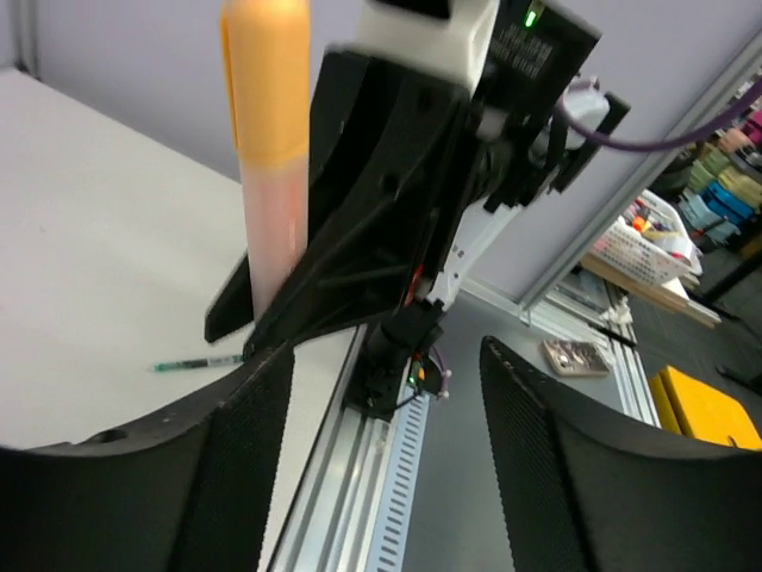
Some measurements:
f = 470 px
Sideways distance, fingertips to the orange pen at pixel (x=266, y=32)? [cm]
2.7 cm left.

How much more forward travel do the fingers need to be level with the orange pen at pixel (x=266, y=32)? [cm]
3.5 cm.

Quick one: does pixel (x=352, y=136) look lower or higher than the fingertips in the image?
Higher.

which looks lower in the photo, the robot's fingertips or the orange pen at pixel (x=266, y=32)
The robot's fingertips.

